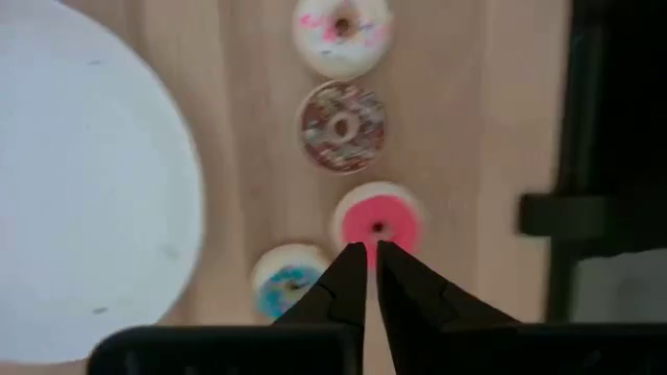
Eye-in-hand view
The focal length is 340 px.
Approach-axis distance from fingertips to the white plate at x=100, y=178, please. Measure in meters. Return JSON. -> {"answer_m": 0.079}
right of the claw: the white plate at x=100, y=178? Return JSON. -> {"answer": false}
